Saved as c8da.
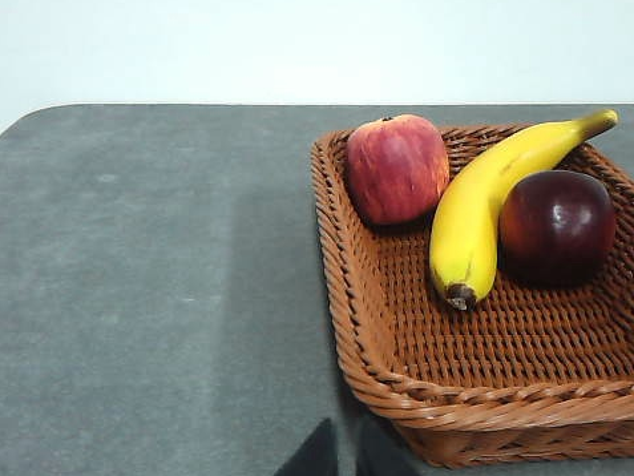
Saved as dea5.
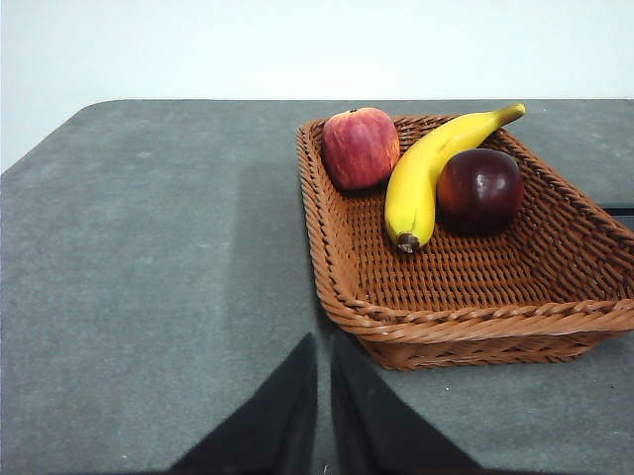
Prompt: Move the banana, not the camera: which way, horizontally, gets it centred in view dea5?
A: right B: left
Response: B

